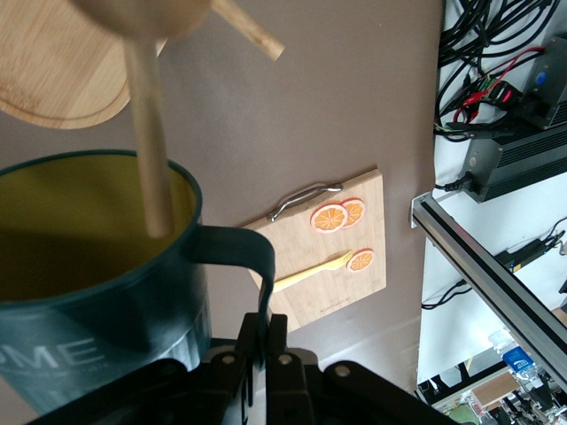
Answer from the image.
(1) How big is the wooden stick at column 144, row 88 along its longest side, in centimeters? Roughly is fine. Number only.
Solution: 6
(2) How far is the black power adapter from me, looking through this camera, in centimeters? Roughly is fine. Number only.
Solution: 91
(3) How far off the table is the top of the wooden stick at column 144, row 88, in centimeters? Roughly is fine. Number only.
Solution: 26
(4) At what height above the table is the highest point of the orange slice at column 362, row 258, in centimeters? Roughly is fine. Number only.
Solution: 2
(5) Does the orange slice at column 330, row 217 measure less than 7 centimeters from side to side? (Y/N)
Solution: Y
